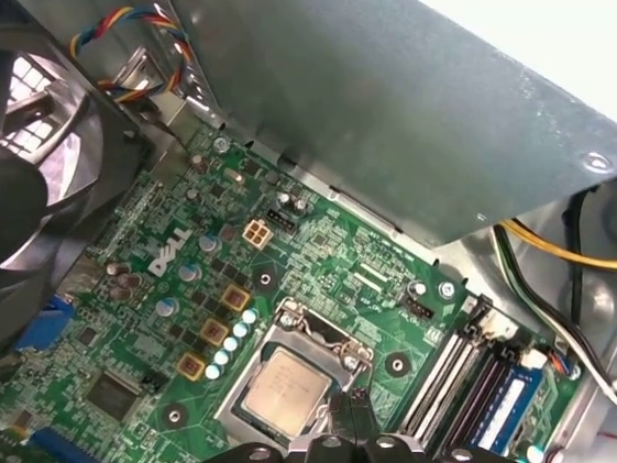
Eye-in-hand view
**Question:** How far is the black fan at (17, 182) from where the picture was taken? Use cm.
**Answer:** 11.9 cm or so.

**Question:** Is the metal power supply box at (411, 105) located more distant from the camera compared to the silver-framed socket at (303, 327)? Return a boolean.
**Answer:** False

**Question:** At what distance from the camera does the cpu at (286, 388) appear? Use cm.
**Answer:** 20.2 cm.

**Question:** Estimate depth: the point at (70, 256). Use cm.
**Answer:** Close to 16.3 cm.

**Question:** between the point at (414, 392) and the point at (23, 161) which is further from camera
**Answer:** The point at (414, 392), it's more distant.

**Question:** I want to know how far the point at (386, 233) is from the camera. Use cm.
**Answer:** Close to 22.2 cm.

